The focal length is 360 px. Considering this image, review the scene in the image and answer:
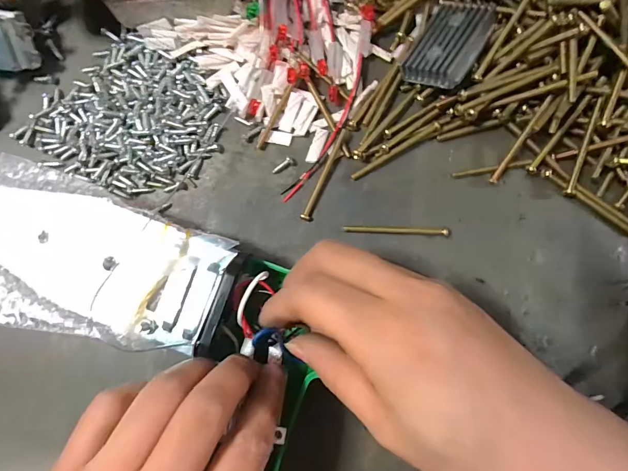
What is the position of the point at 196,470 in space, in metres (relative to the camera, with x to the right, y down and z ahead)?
(-0.041, 0.081, 0.122)

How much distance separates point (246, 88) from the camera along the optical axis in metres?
0.211

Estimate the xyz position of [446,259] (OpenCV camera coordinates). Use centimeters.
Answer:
(7.5, 1.3, 21.1)

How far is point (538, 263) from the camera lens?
0.207 metres

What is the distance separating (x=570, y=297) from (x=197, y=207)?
0.718 ft

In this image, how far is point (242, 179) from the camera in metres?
0.218

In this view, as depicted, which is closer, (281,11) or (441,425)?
(441,425)

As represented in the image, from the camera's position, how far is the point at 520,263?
0.681 ft

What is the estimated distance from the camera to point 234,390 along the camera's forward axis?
0.142 m

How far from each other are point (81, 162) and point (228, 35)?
11.9cm

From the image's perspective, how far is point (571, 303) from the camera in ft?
0.681

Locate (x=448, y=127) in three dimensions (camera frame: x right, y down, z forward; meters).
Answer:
(0.077, -0.063, 0.213)

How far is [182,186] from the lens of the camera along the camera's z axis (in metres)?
0.215

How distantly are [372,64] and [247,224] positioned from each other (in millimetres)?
124

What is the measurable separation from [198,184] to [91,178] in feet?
0.215

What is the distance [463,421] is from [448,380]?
0.013 meters

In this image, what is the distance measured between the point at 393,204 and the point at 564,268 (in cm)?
9.9

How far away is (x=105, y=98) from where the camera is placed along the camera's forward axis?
0.215 m

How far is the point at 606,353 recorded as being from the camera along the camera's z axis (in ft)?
0.667

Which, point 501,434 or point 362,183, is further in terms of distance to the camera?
point 362,183

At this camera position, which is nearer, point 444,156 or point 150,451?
point 150,451
